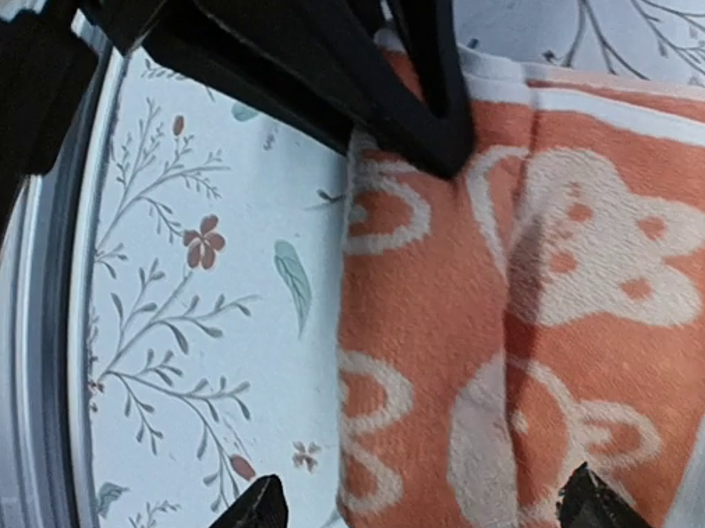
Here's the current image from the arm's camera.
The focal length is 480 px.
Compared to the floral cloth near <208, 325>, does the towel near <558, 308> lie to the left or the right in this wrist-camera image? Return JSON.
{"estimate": "right"}
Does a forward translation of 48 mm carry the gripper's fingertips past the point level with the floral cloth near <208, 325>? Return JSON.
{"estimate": false}
